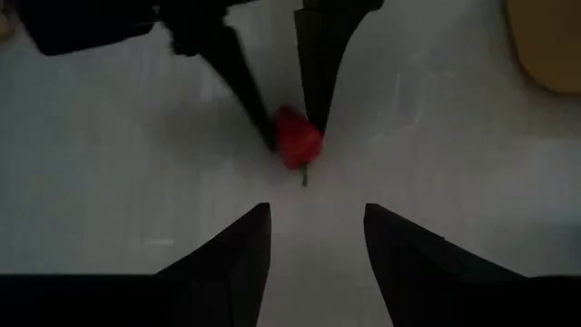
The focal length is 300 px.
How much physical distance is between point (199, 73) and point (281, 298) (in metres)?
0.152

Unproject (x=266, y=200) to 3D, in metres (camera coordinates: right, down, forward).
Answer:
(-0.016, 0.021, 0.175)

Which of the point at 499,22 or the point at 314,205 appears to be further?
the point at 499,22

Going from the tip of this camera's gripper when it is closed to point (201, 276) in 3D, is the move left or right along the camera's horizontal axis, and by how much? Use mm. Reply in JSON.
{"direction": "left", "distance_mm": 28}

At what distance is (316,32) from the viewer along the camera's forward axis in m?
0.148

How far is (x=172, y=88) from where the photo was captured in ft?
0.639

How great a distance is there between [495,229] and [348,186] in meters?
0.089

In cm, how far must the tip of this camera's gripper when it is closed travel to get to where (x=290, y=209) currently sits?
6.6

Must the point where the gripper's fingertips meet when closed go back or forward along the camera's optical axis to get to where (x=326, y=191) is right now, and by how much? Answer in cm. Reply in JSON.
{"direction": "forward", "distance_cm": 6.8}

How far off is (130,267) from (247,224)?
118 mm

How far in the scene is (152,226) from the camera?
170 mm

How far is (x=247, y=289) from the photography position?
7.1cm

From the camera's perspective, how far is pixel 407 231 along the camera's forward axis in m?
0.081

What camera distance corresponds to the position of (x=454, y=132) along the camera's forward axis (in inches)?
7.39

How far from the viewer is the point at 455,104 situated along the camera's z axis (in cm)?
19.3

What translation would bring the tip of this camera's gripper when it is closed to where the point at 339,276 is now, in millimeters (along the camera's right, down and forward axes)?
(15, 43, 54)

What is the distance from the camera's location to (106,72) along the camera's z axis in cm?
19.8

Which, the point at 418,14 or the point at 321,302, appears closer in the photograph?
the point at 321,302

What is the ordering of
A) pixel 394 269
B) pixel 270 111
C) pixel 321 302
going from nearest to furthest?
pixel 394 269 < pixel 321 302 < pixel 270 111

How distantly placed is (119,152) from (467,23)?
0.255m

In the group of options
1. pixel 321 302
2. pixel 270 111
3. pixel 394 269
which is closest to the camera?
pixel 394 269

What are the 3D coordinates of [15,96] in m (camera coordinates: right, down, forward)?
(-0.182, -0.045, 0.192)

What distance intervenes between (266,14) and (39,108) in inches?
6.49

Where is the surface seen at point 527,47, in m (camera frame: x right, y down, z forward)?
(0.161, -0.081, 0.199)

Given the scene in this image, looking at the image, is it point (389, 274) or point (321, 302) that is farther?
point (321, 302)

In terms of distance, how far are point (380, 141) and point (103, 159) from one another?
0.173m

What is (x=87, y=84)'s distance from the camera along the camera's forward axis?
195 millimetres
